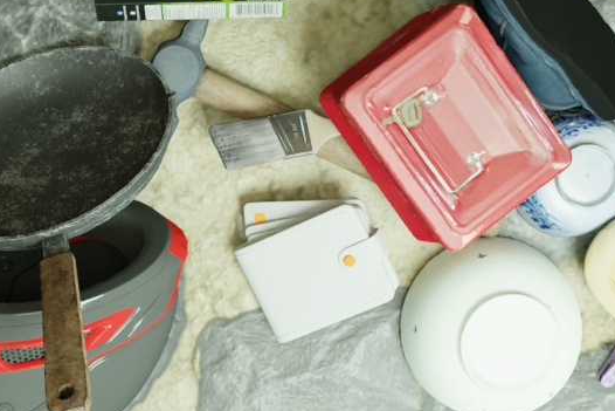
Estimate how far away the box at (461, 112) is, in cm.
83.5
